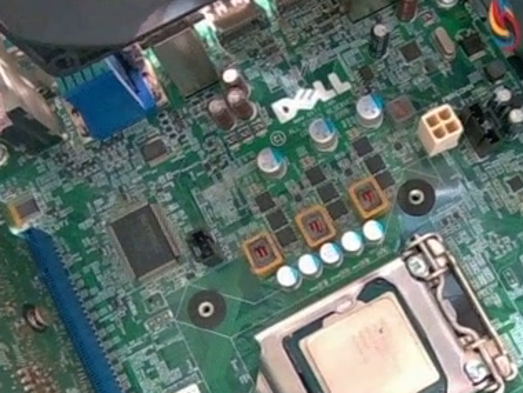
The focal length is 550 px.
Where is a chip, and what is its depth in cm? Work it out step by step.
Position in the image: (366, 360)
Endpoints: (321, 387), (418, 334)
Size in the image = √((418 − 321)² + (387 − 334)²) = 111 px
Physical size ≈ 3.3 cm
Depth = focal length × physical size ÷ size in the image = 550 × 3.3 ÷ 111 = 16.4 cm
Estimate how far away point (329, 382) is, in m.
0.161
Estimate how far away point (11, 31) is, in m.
0.108
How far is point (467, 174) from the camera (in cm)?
17.6
